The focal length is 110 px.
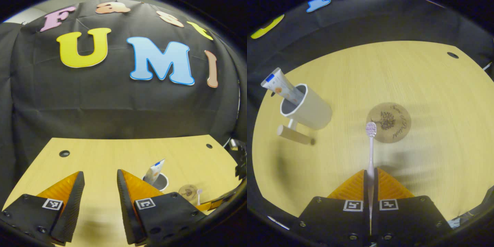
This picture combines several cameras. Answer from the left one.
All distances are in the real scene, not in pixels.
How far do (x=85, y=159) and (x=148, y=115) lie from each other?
1.479 ft

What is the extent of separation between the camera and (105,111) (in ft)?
2.109

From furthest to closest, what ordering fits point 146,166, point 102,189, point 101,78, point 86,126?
point 86,126 > point 101,78 > point 146,166 > point 102,189

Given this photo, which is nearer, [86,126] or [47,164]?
[47,164]

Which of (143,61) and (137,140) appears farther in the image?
(137,140)

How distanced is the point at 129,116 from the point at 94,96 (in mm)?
244

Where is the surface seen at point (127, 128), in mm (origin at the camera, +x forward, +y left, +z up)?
(696, -24, -38)

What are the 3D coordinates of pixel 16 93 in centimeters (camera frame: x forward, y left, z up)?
(50.8, 79.6, 28.0)

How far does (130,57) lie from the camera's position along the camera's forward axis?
1.610ft

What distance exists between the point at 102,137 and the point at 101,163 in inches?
11.67

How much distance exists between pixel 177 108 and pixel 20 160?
1313 mm

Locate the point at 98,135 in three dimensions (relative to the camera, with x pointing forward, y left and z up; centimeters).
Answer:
(71.3, 16.7, -9.5)

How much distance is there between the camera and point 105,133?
0.708m

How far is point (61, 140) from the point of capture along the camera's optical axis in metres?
0.580

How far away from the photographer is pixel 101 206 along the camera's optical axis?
24.1cm

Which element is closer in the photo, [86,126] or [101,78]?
[101,78]

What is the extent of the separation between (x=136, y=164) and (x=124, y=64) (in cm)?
56.3

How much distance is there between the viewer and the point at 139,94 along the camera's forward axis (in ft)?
1.958

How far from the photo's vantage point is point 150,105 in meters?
0.626

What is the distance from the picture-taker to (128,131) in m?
0.703

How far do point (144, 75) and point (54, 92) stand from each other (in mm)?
554

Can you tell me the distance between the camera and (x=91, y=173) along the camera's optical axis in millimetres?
373

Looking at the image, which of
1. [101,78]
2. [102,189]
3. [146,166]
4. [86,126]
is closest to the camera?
[102,189]
